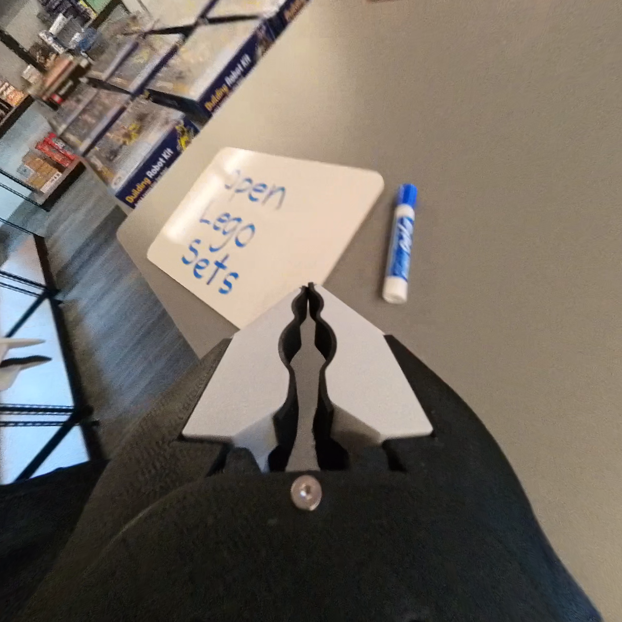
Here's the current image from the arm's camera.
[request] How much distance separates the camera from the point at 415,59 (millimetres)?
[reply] 337 millimetres.
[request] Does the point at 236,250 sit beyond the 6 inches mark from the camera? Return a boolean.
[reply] True
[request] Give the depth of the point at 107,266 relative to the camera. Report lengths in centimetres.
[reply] 204.3 centimetres.
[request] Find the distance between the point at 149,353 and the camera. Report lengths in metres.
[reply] 1.479 metres.
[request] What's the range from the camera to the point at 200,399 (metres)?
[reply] 0.073 metres.
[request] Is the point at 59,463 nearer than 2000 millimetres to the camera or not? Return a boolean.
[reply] True
